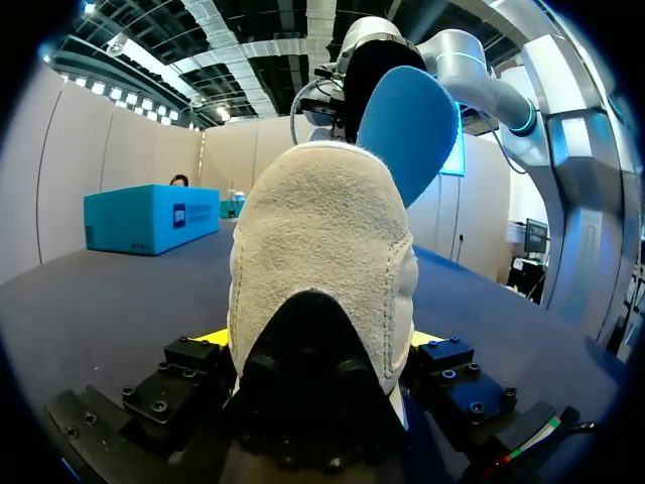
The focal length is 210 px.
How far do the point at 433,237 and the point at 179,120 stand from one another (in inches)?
258.37

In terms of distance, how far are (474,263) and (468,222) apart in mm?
516

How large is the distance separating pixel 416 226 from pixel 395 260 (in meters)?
2.247

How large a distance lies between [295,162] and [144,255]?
433 millimetres

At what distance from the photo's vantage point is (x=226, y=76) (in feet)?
11.586

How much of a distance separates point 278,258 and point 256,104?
5955mm

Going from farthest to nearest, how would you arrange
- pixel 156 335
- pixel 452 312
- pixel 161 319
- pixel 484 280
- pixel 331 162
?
pixel 484 280
pixel 452 312
pixel 161 319
pixel 156 335
pixel 331 162

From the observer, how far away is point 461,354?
0.202 feet

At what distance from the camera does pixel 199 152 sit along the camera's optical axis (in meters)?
2.338

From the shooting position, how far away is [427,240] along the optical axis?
6.781ft

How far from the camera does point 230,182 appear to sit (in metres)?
2.333

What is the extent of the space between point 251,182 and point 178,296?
2332 millimetres

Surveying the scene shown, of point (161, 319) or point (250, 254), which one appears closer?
point (250, 254)

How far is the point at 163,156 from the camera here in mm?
1846

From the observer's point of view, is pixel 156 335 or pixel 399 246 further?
pixel 156 335

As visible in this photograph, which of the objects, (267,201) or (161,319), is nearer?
(267,201)

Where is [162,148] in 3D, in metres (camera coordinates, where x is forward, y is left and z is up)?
(1.799, 1.857, 1.156)

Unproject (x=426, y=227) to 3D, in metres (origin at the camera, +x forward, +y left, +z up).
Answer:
(2.043, -1.117, 0.206)

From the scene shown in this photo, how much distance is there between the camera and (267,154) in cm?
220.4

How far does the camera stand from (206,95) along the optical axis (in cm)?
405.4

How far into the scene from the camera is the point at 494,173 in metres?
1.845

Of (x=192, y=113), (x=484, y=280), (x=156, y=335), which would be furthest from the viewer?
(x=192, y=113)

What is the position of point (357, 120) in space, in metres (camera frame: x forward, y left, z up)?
(0.170, -0.034, 0.117)
